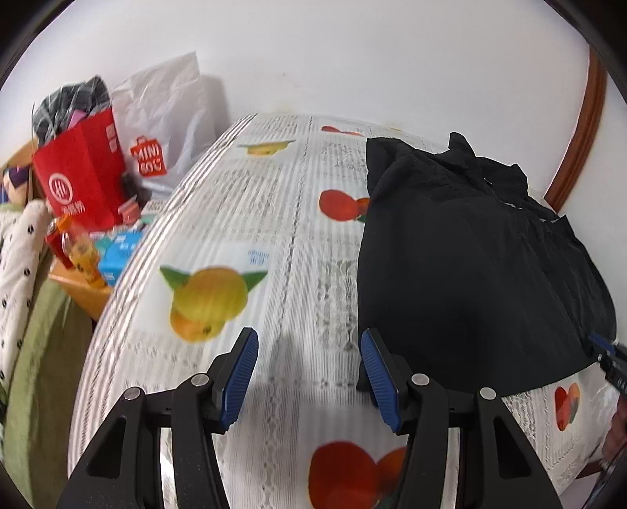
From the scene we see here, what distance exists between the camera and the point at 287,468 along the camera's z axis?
0.098 meters

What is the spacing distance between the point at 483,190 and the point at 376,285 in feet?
1.020

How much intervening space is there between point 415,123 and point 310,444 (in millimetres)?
599

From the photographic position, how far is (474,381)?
4.97 inches

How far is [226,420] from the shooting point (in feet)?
0.213

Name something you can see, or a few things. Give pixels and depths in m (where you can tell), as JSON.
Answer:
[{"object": "red paper bag", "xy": [82, 176]}, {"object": "green cloth", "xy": [38, 352]}, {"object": "white plastic bag", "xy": [164, 118], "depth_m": 0.331}]

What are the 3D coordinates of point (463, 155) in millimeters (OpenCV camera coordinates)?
(253, -194, 308)

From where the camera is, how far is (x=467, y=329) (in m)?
0.147

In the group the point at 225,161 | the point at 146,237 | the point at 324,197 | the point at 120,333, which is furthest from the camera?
the point at 225,161

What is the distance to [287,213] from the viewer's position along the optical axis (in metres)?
0.227

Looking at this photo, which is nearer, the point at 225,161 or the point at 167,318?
the point at 167,318

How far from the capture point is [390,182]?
0.745 feet

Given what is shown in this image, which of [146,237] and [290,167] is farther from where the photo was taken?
[290,167]

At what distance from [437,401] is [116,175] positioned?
625mm

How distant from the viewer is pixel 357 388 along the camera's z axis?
134 millimetres

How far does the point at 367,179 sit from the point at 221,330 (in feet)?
0.732

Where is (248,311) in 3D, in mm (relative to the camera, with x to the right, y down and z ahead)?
(-42, 27, 161)

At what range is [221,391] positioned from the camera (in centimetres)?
6.9
